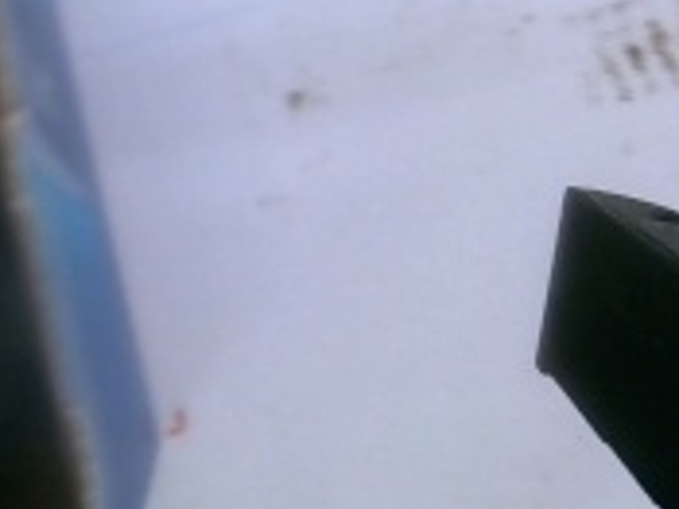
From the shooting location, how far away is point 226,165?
0.332 meters

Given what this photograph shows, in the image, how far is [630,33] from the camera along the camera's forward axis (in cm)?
35.9

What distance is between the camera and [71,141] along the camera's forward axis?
0.276 m

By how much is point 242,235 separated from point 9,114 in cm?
17.6

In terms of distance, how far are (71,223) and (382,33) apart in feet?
0.555

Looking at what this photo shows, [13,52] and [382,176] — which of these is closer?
[13,52]

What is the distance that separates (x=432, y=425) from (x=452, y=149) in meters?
0.108

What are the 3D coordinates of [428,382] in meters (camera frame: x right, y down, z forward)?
(0.032, 0.050, 0.348)

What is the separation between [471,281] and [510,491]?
83 mm

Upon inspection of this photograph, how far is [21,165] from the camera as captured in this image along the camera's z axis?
16.1 centimetres

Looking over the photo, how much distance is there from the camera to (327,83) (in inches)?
13.33

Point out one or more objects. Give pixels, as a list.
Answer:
- open blue box (60,188)

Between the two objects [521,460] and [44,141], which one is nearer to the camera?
[44,141]

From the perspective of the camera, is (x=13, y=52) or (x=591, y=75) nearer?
(x=13, y=52)

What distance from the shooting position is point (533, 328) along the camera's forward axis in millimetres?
355

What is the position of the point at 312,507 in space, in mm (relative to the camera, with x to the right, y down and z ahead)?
(-12, 98, 341)

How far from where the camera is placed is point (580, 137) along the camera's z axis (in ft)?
1.170

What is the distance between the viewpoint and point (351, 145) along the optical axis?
0.341 metres
